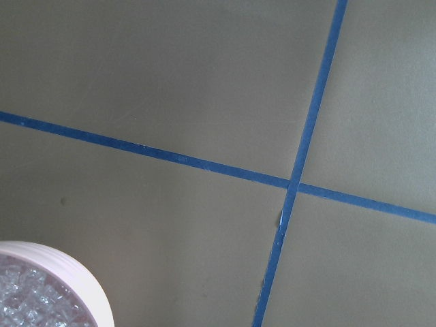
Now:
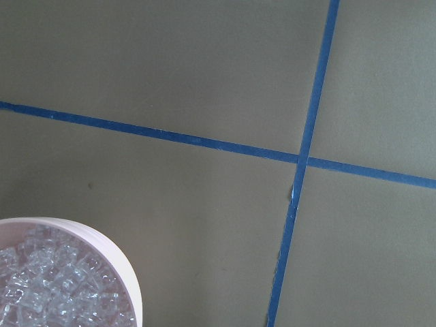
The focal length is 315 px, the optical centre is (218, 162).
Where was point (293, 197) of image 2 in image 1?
[281, 224]
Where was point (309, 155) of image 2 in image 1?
[300, 181]
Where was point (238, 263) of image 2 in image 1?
[219, 291]
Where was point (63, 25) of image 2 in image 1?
[40, 22]
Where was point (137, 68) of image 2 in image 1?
[121, 76]
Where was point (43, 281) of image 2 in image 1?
[5, 308]
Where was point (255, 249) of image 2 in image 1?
[239, 277]
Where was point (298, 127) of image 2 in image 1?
[291, 151]
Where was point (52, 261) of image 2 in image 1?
[16, 287]
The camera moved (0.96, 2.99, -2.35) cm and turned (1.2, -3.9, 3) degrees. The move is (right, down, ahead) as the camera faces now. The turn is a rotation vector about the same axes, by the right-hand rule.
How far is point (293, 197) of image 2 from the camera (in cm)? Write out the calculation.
In image 1: (281, 224)
Lens distortion: small
With the camera's turn undone = (281, 224) rotated by (-1.2, 3.9, -3) degrees = (307, 228)
Shift in y = 228 - 197 = 31 px
Pixels from centre = 228 - 162 = 66 px
Depth = (focal length · move down - pixels from centre · move ahead) / shift = (315 · 2.99 - 66 · (-2.35)) / 31 = (941.85 - (-155.1)) / 31 = 1096.95 / 31 = 35.4 cm
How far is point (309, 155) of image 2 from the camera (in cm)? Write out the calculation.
In image 1: (300, 181)
Lens distortion: small
With the camera's turn undone = (300, 181) rotated by (-1.2, 3.9, -3) degrees = (325, 183)
Shift in y = 183 - 155 = 28 px
Pixels from centre = 183 - 162 = 21 px
Depth = (focal length · move down - pixels from centre · move ahead) / shift = (315 · 2.99 - 21 · (-2.35)) / 28 = (941.85 - (-49.35)) / 28 = 991.2 / 28 = 35.4 cm
